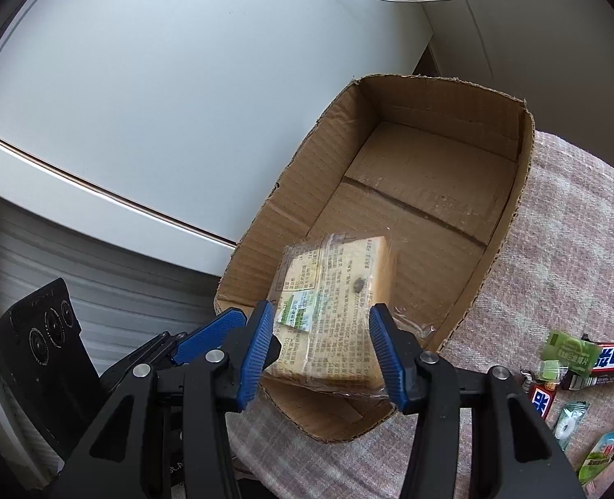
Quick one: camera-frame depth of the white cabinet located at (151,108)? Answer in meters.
0.168
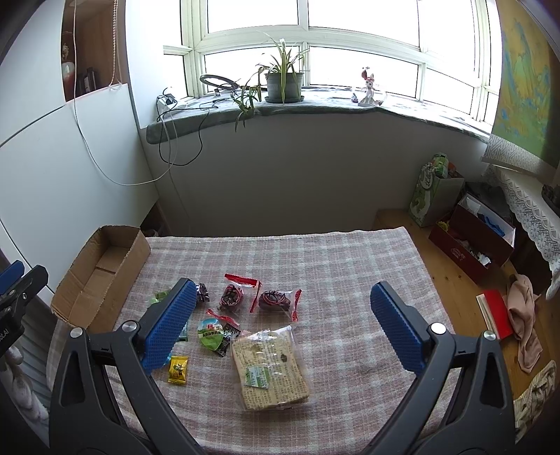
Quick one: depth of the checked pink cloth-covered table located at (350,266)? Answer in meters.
0.385
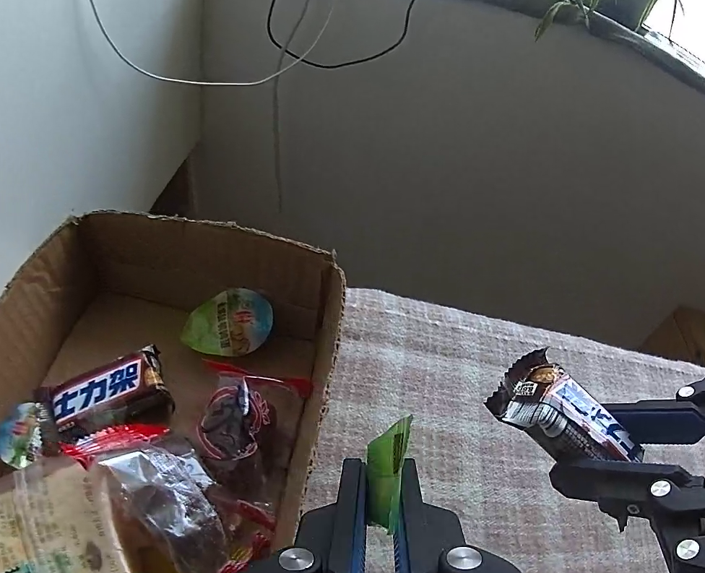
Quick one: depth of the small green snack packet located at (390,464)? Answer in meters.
0.104
